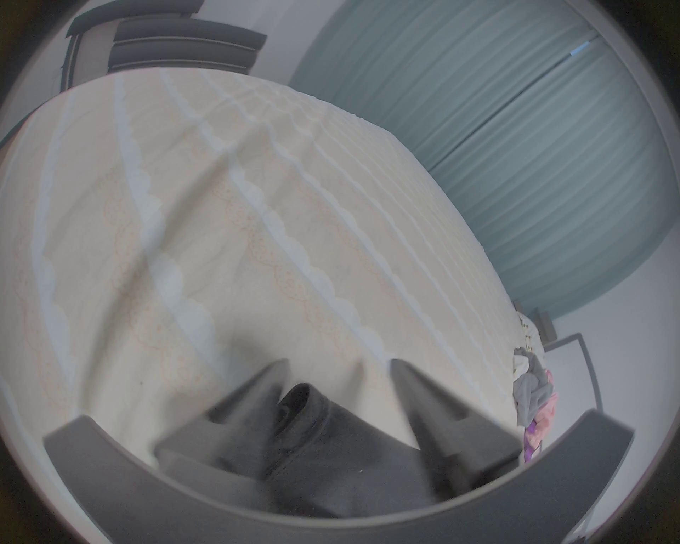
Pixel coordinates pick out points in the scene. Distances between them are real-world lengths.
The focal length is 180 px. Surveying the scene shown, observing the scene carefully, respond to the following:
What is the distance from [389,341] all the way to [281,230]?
0.123 metres

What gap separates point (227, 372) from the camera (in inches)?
2.90

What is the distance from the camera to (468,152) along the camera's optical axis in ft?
3.204

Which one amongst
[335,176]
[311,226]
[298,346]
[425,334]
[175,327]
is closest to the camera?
[175,327]

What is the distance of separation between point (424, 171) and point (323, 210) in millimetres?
960

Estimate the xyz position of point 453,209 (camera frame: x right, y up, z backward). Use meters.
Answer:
(0.579, 0.316, -0.814)

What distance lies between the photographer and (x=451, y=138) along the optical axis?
3.260 feet

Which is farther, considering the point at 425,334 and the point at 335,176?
the point at 335,176

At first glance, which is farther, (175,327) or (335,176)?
(335,176)

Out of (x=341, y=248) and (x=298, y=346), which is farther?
(x=341, y=248)

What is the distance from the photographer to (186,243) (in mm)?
85

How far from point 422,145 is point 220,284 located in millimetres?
1555

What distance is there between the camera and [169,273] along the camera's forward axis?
7.4 centimetres

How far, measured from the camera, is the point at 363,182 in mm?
260

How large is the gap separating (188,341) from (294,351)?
0.183 ft

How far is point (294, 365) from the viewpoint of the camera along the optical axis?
95 mm

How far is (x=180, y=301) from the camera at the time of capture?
73mm

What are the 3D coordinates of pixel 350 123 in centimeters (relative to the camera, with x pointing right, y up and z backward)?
(3.2, 44.4, -45.8)

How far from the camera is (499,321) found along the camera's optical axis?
453 millimetres

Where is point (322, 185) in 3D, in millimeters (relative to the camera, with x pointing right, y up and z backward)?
(-19, 95, -190)

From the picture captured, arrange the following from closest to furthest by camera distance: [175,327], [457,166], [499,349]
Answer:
[175,327] < [499,349] < [457,166]

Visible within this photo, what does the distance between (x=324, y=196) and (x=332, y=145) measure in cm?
16.4

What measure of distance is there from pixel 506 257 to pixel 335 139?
61.39 inches
